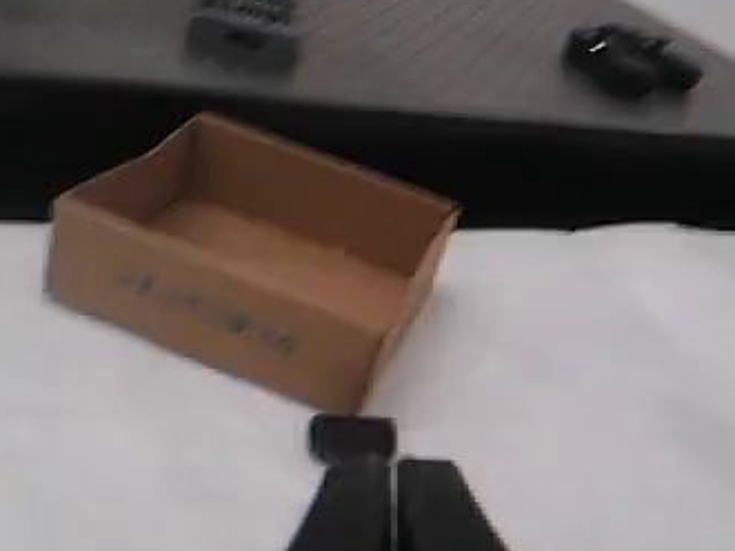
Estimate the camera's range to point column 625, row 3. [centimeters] 108.0cm
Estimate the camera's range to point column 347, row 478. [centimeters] 11.0cm
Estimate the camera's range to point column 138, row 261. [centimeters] 44.6cm
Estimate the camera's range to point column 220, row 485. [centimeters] 39.5cm
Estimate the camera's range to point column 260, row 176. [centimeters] 56.0cm
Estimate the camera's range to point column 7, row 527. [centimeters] 35.3cm
